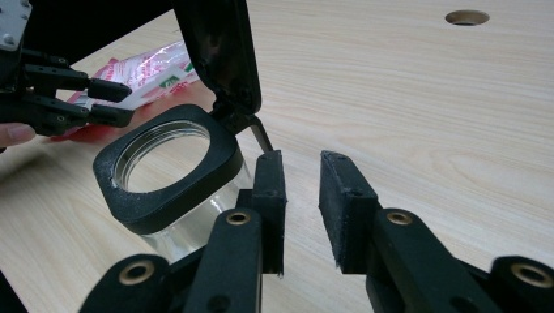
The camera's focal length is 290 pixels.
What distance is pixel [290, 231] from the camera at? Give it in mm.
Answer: Depth: 205 mm.
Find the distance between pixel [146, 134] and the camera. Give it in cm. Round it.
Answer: I'd say 18 cm.
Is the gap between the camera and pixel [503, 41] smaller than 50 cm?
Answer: Yes
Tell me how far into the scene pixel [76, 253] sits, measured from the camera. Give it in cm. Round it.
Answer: 22 cm, roughly.
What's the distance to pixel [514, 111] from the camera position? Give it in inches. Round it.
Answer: The depth is 10 in.
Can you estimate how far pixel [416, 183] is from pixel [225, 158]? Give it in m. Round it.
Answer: Around 0.15 m, point to point.
